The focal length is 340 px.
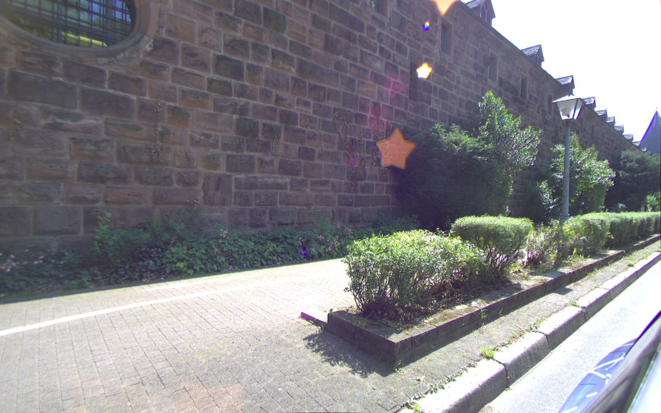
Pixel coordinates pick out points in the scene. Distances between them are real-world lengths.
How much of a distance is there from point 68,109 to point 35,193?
140cm

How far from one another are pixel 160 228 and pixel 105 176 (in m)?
1.34

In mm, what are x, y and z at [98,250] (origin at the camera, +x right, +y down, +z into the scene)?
(-3404, 694, 5121)

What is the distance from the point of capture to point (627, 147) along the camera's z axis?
3943 centimetres

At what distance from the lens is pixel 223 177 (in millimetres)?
7403

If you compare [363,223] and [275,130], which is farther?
[363,223]

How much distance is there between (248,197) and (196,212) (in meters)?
1.21

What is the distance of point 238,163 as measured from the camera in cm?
763

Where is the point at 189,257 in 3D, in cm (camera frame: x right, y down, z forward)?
(-228, 88, 570)

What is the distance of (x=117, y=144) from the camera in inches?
241

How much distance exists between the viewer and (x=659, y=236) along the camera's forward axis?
12.4m

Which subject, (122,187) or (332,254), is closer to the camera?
(122,187)

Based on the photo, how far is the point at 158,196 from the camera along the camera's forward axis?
6543mm

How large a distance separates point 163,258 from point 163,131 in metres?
2.44

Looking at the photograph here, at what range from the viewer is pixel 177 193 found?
6.83 meters

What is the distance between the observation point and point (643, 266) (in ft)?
24.0

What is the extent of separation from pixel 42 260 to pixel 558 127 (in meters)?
26.8

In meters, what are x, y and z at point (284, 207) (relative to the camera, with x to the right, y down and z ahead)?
(-1.04, 0.11, 8.48)

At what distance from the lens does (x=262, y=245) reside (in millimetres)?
6769

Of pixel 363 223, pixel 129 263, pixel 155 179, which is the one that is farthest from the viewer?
pixel 363 223

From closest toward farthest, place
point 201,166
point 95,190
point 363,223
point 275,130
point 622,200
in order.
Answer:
point 95,190, point 201,166, point 275,130, point 363,223, point 622,200

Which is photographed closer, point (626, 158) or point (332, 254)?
point (332, 254)

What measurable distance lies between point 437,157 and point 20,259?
10359 millimetres
